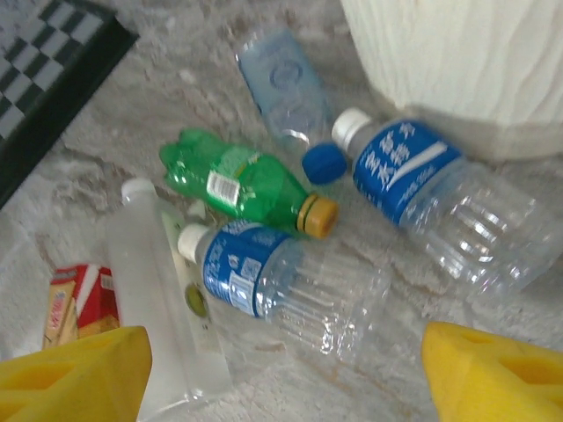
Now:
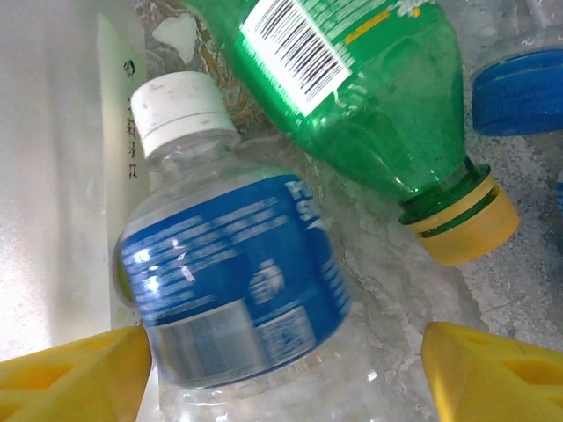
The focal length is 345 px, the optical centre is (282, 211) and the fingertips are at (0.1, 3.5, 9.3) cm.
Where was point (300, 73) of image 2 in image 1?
[227, 194]
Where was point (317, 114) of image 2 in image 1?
[238, 204]
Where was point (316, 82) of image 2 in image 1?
[232, 194]
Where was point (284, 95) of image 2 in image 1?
[227, 204]
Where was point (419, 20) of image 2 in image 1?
[258, 163]
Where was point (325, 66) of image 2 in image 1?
[233, 188]
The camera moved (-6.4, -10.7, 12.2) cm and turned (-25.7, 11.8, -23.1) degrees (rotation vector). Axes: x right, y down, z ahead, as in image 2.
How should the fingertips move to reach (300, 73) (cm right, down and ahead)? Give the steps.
In image 1: (227, 194)
Lens distortion: small
Corrected for the turn = (227, 194) rotated by (25.7, -11.8, 23.1) degrees = (186, -22)
Parallax in x = 186 - 300 = -114 px
Pixels from centre = 186 - 282 = -96 px
Depth = (focal length × move right - pixels from centre × move ahead) / parallax = (345 × (-6.4) - (-96) × 12.2) / (-114) = (-2208 - (-1171.2)) / (-114) = -1036.8 / (-114) = 9.1 cm
Right of the camera = (x - centre x) × depth / focal length = (300 - 282) × 9.1 / 345 = 0.5 cm
Down from the camera = (y - centre y) × depth / focal length = (73 - 211) × 9.1 / 345 = -3.6 cm
From the fingertips = (right, down, depth) - fingertips = (0.5, -3.6, 9.1) - (0.1, 3.5, 9.3) = (0.4, -7.1, -0.2) cm
Would closing now pinch that exact spot? no
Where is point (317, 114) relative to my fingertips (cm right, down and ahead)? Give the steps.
In image 1: (238, 204)
Lens distortion: small
Corrected for the turn = (238, 204) rotated by (25.7, -11.8, 23.1) degrees = (195, -2)
Parallax in x = 195 - 317 = -122 px
Pixels from centre = 195 - 282 = -87 px
Depth = (focal length × move right - pixels from centre × move ahead) / parallax = (345 × (-6.4) - (-87) × 12.2) / (-122) = (-2208 - (-1061.4)) / (-122) = -1146.6 / (-122) = 9.4 cm
Right of the camera = (x - centre x) × depth / focal length = (317 - 282) × 9.4 / 345 = 1.0 cm
Down from the camera = (y - centre y) × depth / focal length = (114 - 211) × 9.4 / 345 = -2.6 cm
From the fingertips = (right, down, depth) - fingertips = (1.0, -2.6, 9.4) - (0.1, 3.5, 9.3) = (0.9, -6.1, 0.1) cm
Would closing now pinch that exact spot? no
